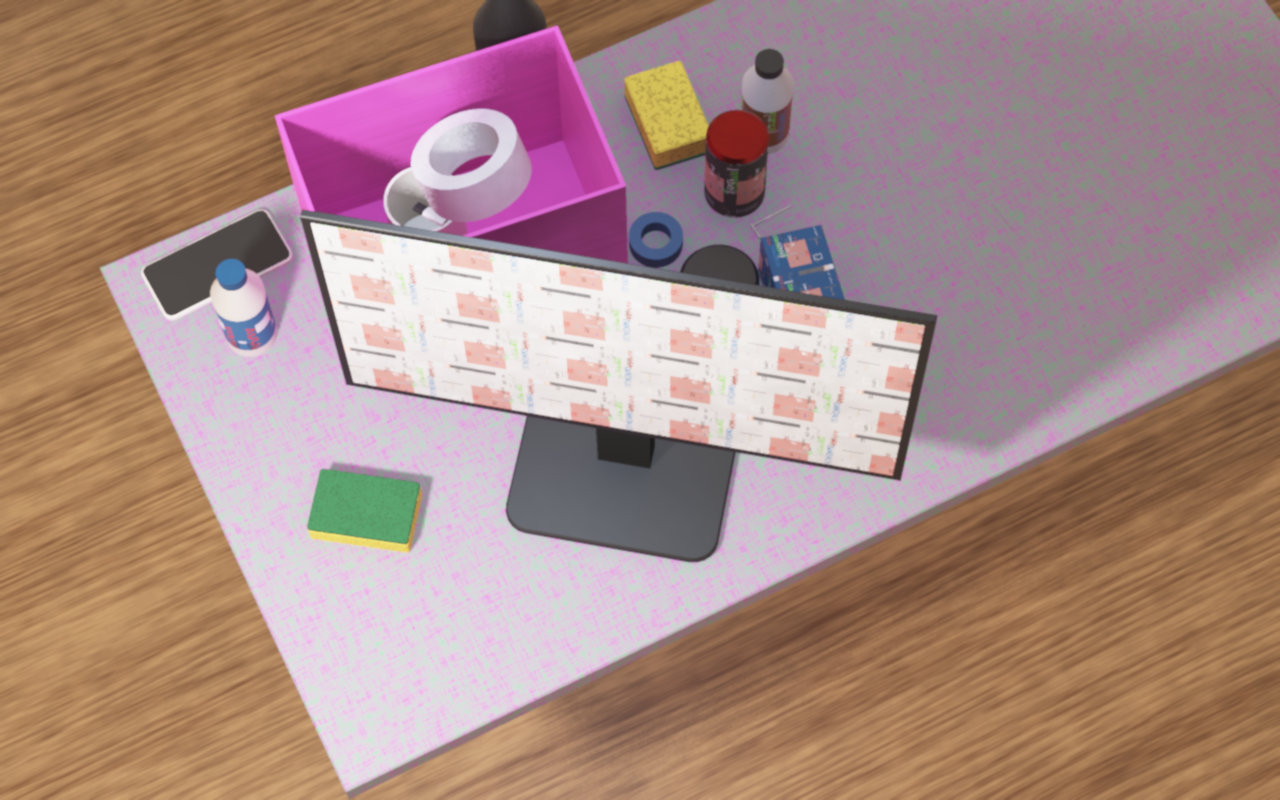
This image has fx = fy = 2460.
sensor-to-sponge @ [364, 510] distance - 249 centimetres
the phone @ [199, 259] depth estimate - 263 centimetres
camera-nearest of point [160, 48] and the bottle @ [769, 95] - The bottle @ [769, 95]
closer one (point [382, 69], point [385, 133]) - Point [385, 133]
more remote of point [399, 63] and point [288, 257] - Point [399, 63]
point [241, 310] distance from viewpoint - 250 centimetres
